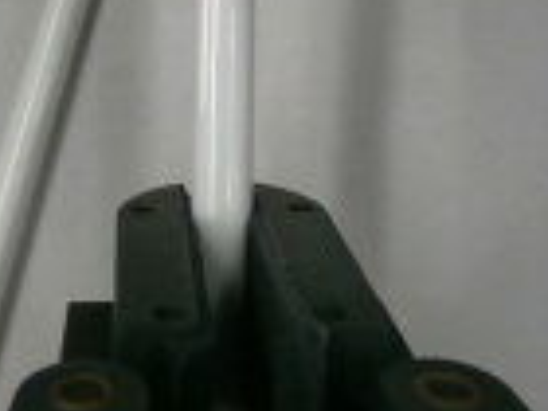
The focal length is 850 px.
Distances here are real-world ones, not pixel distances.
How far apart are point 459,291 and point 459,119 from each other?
0.03 meters

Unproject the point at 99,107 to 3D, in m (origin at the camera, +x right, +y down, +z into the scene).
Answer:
(-0.030, -0.017, 0.141)

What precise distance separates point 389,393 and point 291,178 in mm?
69

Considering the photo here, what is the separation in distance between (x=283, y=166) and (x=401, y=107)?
20mm

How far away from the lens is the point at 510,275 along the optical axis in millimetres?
129

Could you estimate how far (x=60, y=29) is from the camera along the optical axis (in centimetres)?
14.3

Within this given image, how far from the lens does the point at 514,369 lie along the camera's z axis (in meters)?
0.13

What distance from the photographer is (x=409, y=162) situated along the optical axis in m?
0.13

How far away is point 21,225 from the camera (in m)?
0.14

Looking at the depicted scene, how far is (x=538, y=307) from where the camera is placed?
0.13 m

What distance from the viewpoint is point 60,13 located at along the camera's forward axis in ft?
0.47

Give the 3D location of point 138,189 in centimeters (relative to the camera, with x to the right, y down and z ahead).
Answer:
(-2.2, -0.3, 13.8)

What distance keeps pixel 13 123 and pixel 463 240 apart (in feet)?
0.25

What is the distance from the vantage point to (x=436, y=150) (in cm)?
13.3

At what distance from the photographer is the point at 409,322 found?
130 millimetres

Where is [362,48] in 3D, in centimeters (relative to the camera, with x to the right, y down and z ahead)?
(1.3, -2.5, 13.6)
